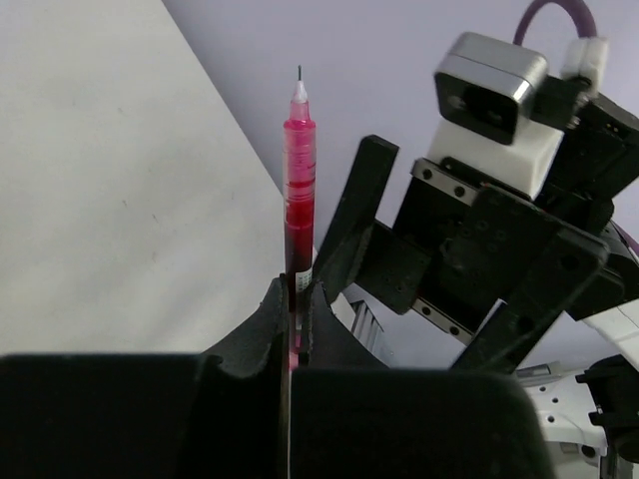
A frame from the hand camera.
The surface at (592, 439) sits 409 mm from the camera.
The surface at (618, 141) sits 203 mm from the camera.
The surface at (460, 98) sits 172 mm from the camera.
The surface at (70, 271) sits 344 mm from the camera.
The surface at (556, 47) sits 520 mm from the camera.
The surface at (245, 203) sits 594 mm from the camera.
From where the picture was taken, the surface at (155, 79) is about 519 mm away.
